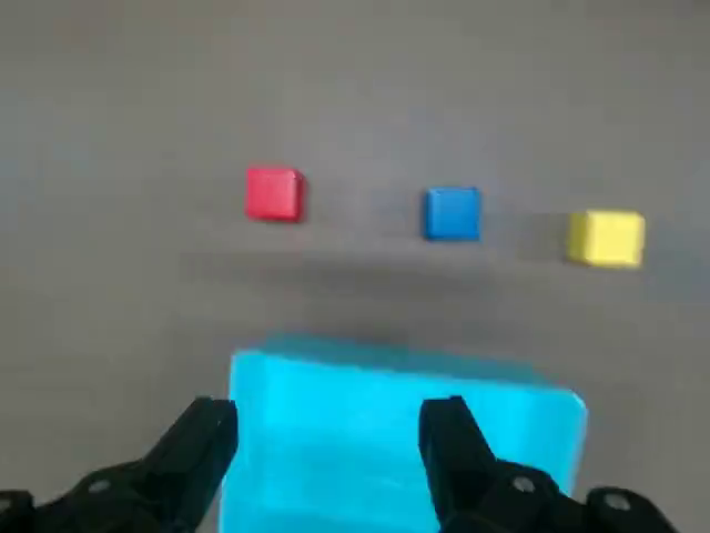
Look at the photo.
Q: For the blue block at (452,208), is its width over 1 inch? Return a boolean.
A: True
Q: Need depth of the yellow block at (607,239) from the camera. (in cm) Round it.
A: I'd estimate 41 centimetres.
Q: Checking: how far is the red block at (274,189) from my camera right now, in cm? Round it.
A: I'd estimate 42 centimetres.
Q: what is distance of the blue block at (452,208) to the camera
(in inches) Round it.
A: The camera is 16 inches from the blue block at (452,208).
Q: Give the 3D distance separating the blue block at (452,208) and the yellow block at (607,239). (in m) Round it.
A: About 0.15 metres apart.
